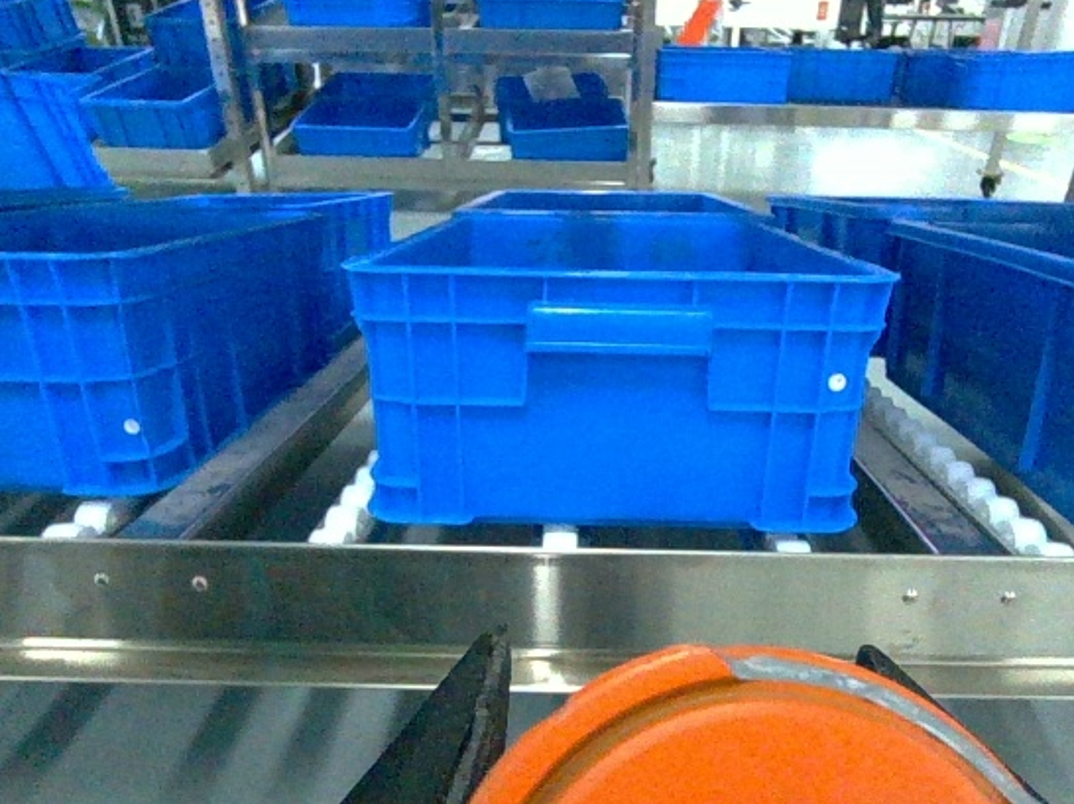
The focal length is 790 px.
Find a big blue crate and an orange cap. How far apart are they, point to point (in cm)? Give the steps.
Big blue crate: pixel (591, 370), depth ≈ 45.9 cm
Orange cap: pixel (738, 789), depth ≈ 6.4 cm
Difference in the image plane ≈ 8.7 cm
Depth difference = 45.9 − 6.4 = 39.5 cm
Straight-line distance = √(difference in the image plane² + depth difference²) = √(8.7² + 39.5²) = 40.4 cm
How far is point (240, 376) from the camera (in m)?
0.656
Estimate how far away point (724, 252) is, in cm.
85.2
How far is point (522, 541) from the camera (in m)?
0.541
